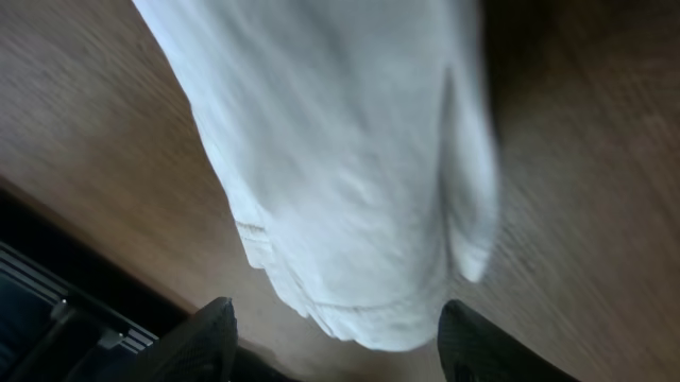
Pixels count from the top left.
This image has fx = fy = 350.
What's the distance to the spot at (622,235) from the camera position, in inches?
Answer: 4.1 inches
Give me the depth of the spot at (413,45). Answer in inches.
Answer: 3.3 inches
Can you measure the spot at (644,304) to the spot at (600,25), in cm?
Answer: 10.0 centimeters
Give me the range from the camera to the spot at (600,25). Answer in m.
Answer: 0.074 meters
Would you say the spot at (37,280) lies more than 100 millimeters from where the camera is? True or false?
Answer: True
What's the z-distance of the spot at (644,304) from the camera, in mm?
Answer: 118 millimeters
